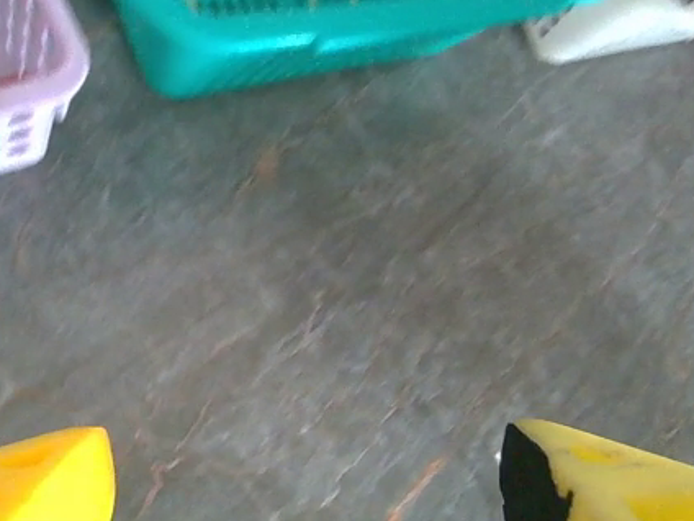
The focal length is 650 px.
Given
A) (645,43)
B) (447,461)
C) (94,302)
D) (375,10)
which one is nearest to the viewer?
(375,10)

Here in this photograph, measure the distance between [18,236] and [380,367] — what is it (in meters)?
0.175

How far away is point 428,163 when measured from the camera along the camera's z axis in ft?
1.215

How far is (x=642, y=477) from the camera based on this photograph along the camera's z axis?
0.248ft

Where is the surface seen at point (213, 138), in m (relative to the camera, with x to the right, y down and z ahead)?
(-0.066, -0.060, 0.312)

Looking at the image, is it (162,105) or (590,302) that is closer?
(162,105)

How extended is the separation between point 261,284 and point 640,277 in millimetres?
255

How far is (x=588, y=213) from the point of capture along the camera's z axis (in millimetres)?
418

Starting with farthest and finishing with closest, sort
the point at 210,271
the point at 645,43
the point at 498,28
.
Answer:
the point at 645,43, the point at 498,28, the point at 210,271

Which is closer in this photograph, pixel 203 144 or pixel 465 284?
pixel 203 144

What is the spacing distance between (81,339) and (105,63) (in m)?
0.133

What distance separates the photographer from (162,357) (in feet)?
0.891

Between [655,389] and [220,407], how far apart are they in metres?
0.265

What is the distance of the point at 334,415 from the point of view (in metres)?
0.300

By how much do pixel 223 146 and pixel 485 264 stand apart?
0.159 m

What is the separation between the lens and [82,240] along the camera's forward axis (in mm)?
269

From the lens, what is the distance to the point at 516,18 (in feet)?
0.937

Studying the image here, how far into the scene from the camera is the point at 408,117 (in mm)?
374

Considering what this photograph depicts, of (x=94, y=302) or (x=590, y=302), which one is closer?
(x=94, y=302)

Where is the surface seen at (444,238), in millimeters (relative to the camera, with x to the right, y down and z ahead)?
(53, -13, 360)

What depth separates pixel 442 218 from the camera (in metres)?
0.363

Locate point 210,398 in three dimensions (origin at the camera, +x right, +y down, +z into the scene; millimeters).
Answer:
(-59, 59, 276)

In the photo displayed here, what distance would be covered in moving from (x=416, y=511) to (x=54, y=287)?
190 millimetres
